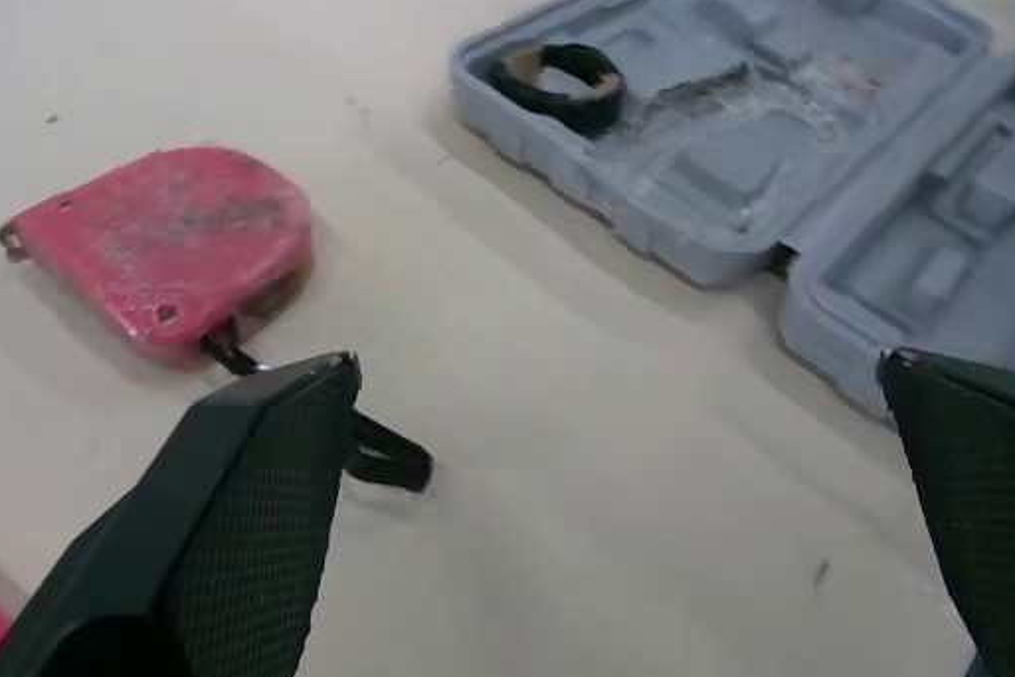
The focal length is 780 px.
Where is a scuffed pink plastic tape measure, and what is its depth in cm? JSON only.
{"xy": [159, 242], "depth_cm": 18.3}
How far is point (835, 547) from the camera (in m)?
0.175
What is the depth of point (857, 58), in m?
0.304
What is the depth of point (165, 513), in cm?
6.4
